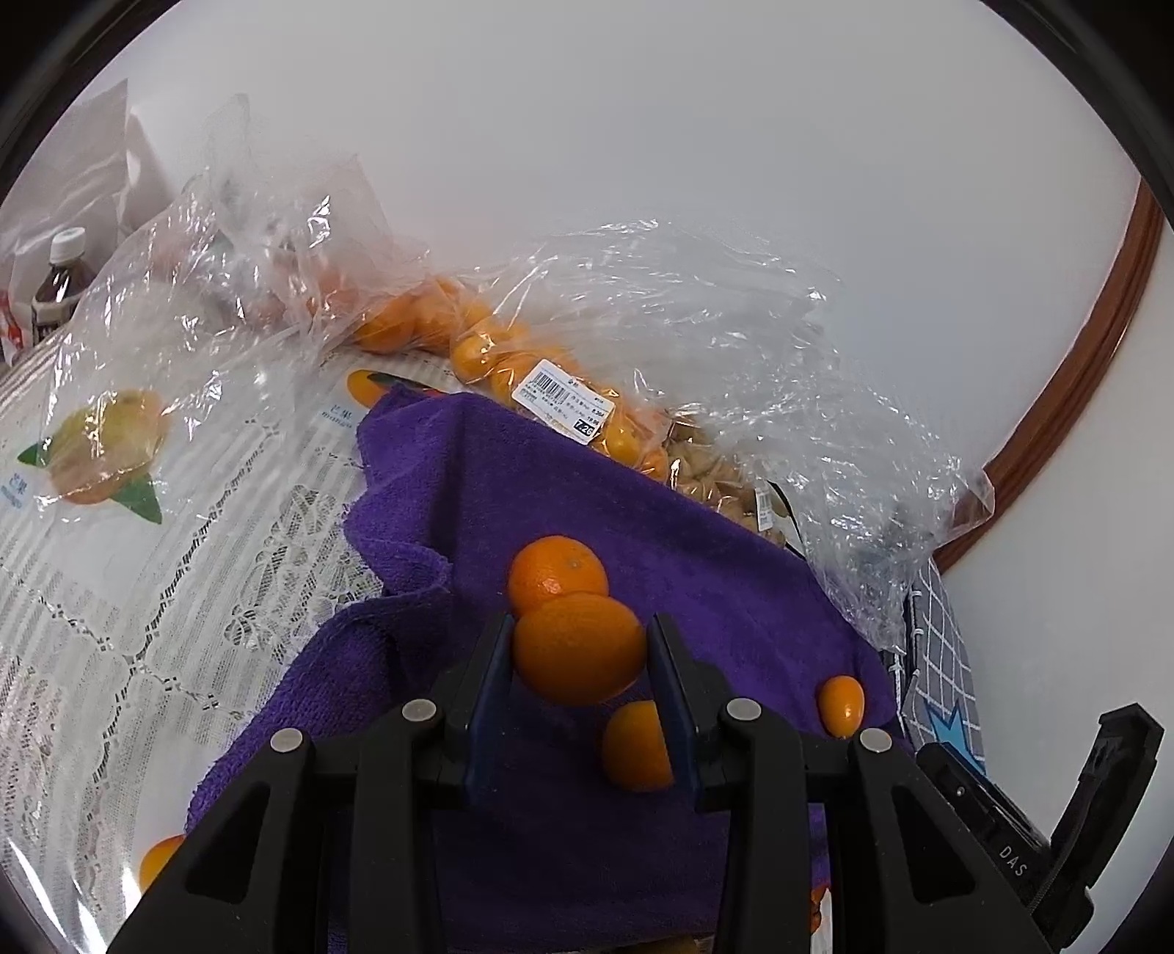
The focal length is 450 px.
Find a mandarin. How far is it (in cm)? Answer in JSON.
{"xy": [555, 569], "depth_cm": 16.7}
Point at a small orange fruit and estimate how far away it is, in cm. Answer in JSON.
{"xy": [577, 638], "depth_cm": 10.8}
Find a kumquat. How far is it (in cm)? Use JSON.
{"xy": [841, 704], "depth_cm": 22.7}
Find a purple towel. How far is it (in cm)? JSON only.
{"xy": [469, 500], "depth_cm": 19.2}
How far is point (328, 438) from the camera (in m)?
0.18
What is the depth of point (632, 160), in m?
0.27
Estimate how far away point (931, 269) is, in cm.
31.5
